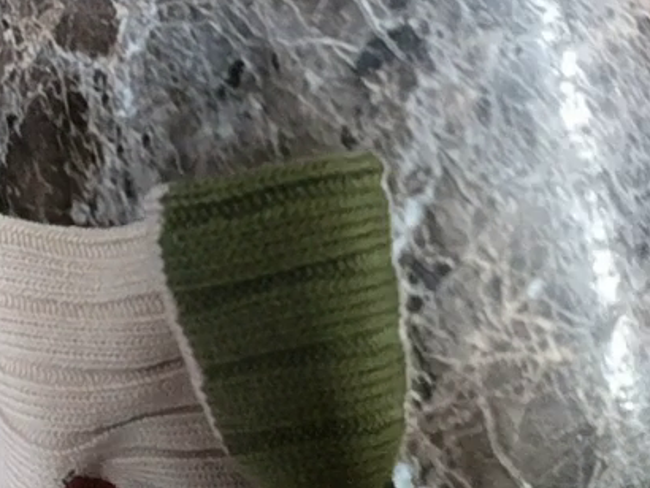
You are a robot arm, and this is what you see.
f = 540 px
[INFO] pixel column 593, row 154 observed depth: 0.088 metres
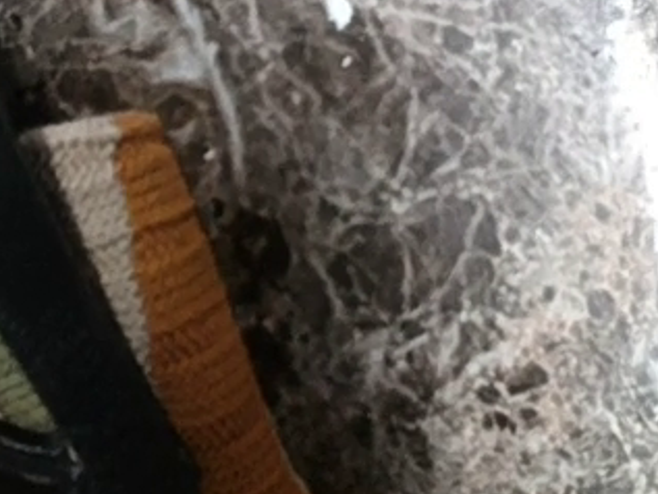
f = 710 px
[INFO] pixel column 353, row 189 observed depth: 0.091 metres
